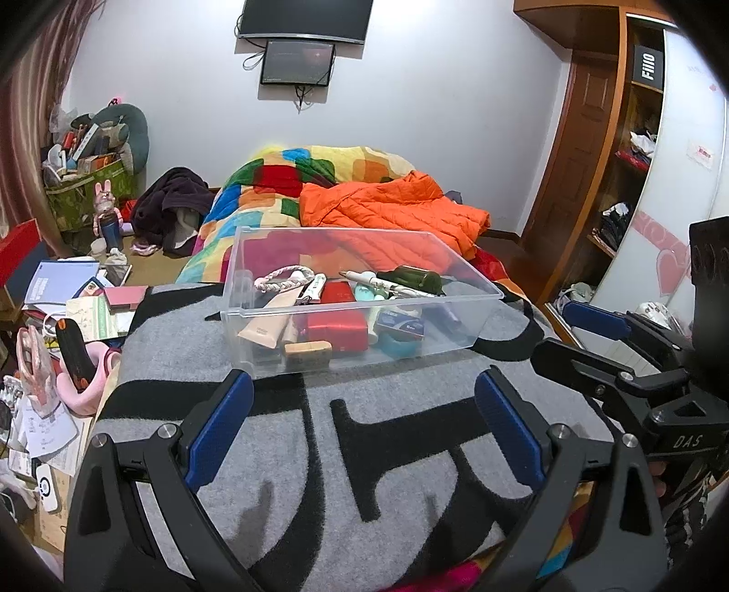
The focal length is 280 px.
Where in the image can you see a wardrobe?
(638, 183)

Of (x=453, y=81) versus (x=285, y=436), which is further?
(x=453, y=81)

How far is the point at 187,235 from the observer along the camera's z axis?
805 mm

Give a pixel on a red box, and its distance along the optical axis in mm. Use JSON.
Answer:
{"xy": [337, 326], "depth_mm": 211}

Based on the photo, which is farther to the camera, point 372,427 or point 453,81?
point 453,81

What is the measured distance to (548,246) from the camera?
200.7 centimetres

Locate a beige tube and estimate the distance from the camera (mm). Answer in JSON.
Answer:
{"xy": [264, 326], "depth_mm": 186}

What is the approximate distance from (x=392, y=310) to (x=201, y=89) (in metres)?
1.815

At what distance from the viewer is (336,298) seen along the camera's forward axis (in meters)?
0.313

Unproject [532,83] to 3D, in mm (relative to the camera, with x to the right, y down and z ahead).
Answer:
(1346, -1691, 1452)

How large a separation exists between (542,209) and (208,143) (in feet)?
8.607

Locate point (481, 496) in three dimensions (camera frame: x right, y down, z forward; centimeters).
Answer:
(8.4, 14.6, 15.0)

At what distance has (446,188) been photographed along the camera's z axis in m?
1.966

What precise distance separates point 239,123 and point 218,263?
1389mm

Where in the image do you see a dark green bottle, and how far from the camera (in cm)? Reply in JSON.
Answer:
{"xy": [416, 279], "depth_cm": 31.2}

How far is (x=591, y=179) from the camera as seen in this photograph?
1453mm

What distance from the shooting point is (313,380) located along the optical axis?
229mm

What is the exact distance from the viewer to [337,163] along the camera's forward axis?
0.896 metres

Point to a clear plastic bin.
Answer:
[255,278]

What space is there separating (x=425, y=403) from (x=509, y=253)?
92.52 inches

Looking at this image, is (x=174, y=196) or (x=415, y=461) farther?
(x=174, y=196)

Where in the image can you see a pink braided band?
(282, 278)

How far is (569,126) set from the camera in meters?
1.527
